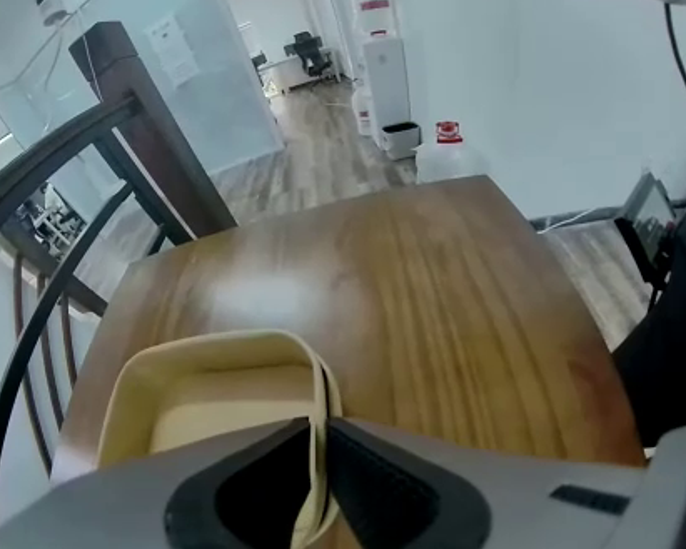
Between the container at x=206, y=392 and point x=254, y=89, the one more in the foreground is the container at x=206, y=392.
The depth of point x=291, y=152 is 269.4 cm.
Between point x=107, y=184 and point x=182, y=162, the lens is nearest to point x=107, y=184.
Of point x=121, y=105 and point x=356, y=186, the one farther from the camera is point x=356, y=186.
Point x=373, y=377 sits 18.3 cm from the camera.
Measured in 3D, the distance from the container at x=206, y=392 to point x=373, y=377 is 13.1 cm.
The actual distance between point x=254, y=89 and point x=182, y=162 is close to 215.2 cm.
